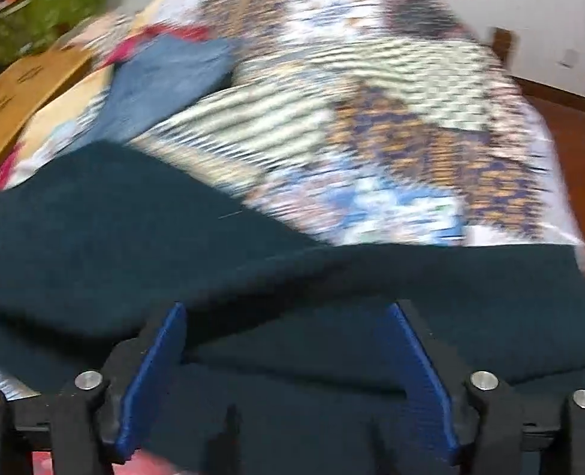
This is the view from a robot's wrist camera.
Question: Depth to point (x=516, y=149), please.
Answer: 42.4 cm.

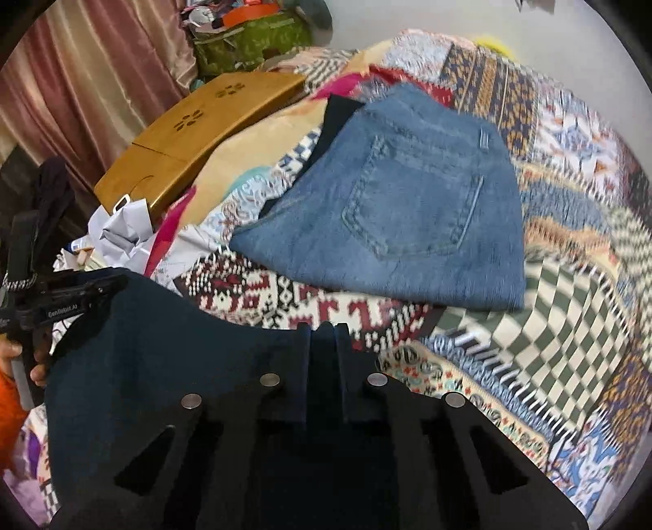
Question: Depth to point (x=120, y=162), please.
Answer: 43.9 cm.

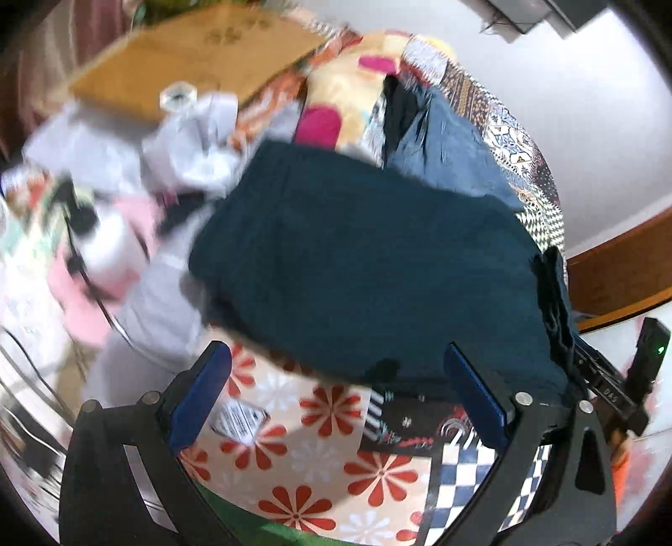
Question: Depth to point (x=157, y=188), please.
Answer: 25.8 cm.

